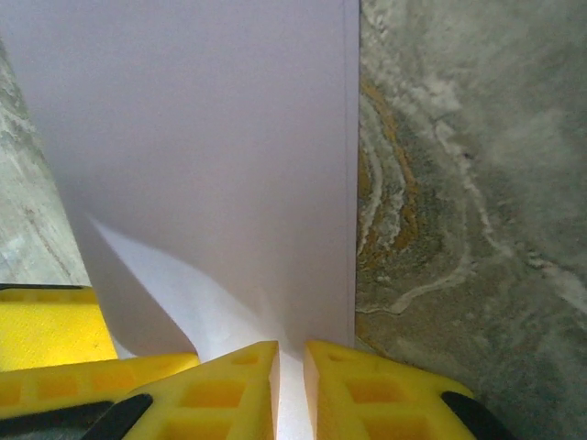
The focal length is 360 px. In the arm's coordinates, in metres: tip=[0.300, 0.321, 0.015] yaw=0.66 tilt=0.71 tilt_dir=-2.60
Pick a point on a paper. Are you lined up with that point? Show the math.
Paper: at (211, 137)
Spot straight below the gripper: (298, 355)
Error right in the image: about -0.020 m
Error up in the image: about 0.055 m
Image right, in the arm's axes = (cos(yaw), sin(yaw)) = (cos(0.66), sin(0.66)) = (0.790, 0.613)
Image up, in the arm's axes = (-sin(yaw), cos(yaw)) = (-0.613, 0.790)
Move = error right * image right + error up * image up = -0.020 * (0.790, 0.613) + 0.055 * (-0.613, 0.790) = (-0.050, 0.031) m
Target = tip + move = (0.300, 0.321) + (-0.050, 0.031) = (0.250, 0.352) m
Distance to move = sqrt((-0.050)^2 + 0.031^2) = 0.059 m
Lined up (within 0.02 m)? 0.059 >= 0.02, so no
